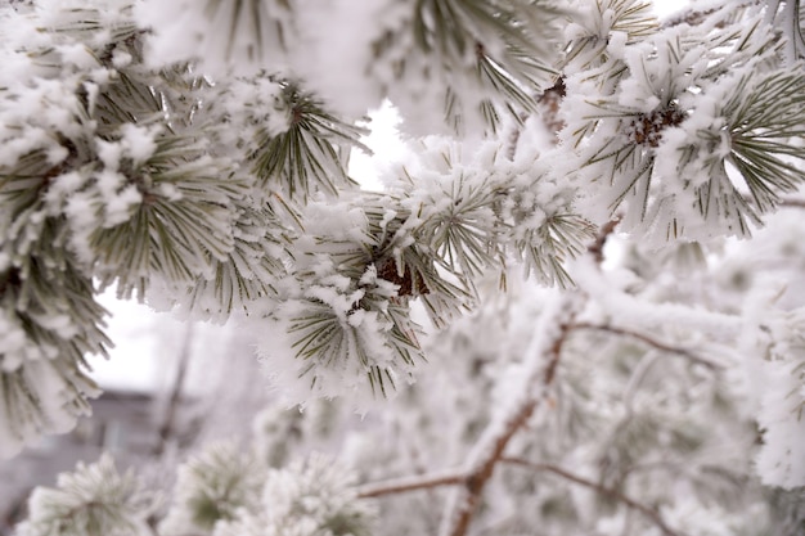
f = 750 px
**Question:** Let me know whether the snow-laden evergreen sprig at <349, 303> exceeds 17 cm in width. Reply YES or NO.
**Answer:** NO

